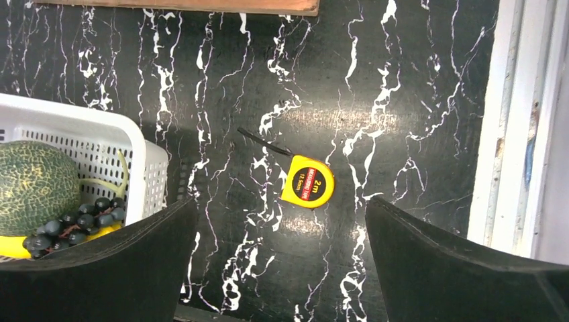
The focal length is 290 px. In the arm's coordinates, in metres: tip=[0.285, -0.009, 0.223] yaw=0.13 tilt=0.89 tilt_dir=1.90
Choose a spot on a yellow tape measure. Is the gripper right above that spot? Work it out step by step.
Yellow tape measure: at (308, 184)
Going straight down, the gripper lands at: (320, 178)
Offset right in the image ≈ -0.014 m
Offset up in the image ≈ -0.008 m
Image right, in the arm's axes = (cos(yaw), sin(yaw)) = (cos(0.13), sin(0.13)) = (0.992, 0.130)
Image up, in the arm's axes = (-sin(yaw), cos(yaw)) = (-0.130, 0.992)
Move = offset right × image right + offset up × image up = -0.014 × (0.992, 0.130) + (-0.008) × (-0.130, 0.992) = (-0.013, -0.010) m
Target = tip + move = (0.285, -0.009) + (-0.013, -0.010) = (0.272, -0.019) m
Length of the move = √((-0.013)² + (-0.010)²) = 0.016 m
Lined up (within 0.02 m)? 0.016 < 0.02, so yes
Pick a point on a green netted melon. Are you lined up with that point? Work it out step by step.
Green netted melon: at (40, 194)
Going straight down, the gripper lands at: (320, 178)
Offset right in the image ≈ -0.318 m
Offset up in the image ≈ -0.016 m
Image right, in the arm's axes = (cos(yaw), sin(yaw)) = (cos(0.13), sin(0.13)) = (0.992, 0.130)
Image up, in the arm's axes = (-sin(yaw), cos(yaw)) = (-0.130, 0.992)
Move = offset right × image right + offset up × image up = -0.318 × (0.992, 0.130) + (-0.016) × (-0.130, 0.992) = (-0.313, -0.057) m
Target = tip + move = (0.285, -0.009) + (-0.313, -0.057) = (-0.028, -0.066) m
Length of the move = √((-0.313)² + (-0.057)²) = 0.318 m
Lined up (within 0.02 m)? 0.318 ≥ 0.02, so no
